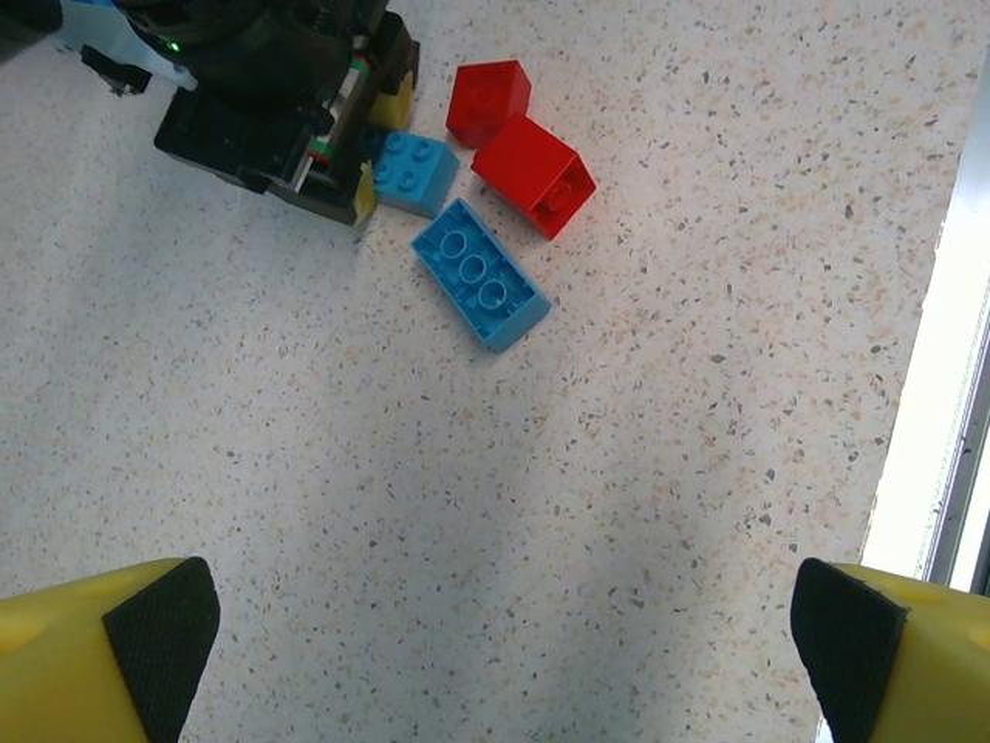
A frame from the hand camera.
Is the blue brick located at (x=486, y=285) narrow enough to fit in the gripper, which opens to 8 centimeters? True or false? true
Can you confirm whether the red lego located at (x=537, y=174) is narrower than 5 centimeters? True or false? true
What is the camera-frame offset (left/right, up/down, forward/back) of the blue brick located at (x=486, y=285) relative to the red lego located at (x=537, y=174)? left: 2.1 centimeters / down: 4.5 centimeters / forward: 1.1 centimeters
